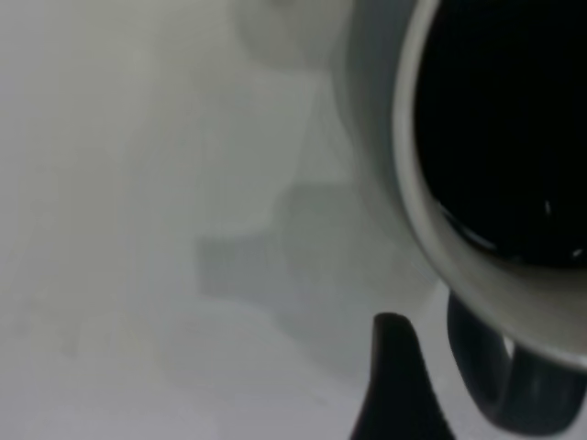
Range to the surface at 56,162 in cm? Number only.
20.7

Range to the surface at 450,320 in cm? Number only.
21.1

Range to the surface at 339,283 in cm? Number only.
21.1

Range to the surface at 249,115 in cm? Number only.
19.3

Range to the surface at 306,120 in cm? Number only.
19.1

